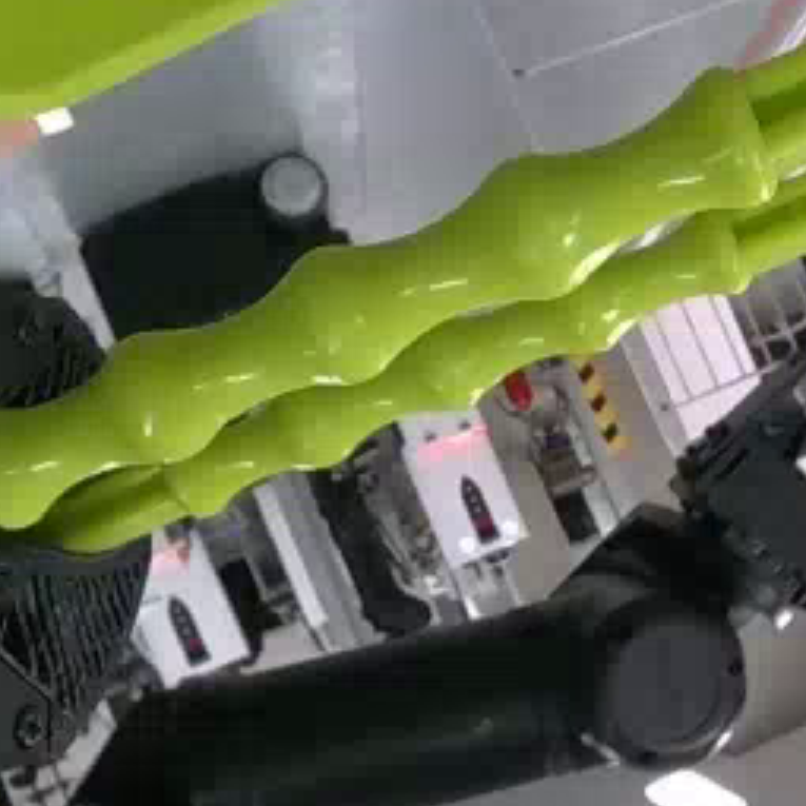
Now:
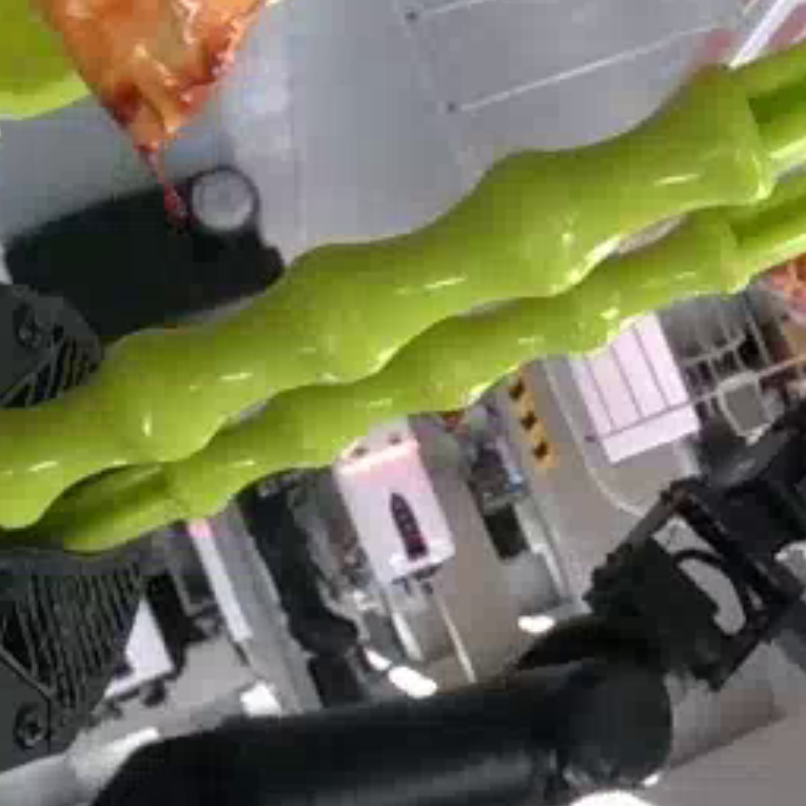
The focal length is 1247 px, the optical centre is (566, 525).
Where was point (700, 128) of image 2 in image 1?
moved
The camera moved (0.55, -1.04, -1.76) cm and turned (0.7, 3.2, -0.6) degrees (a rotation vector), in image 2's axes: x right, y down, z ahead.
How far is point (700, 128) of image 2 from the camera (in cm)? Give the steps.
Match in image 1: it moved, so can't triangulate
Depth: about 13.0 cm
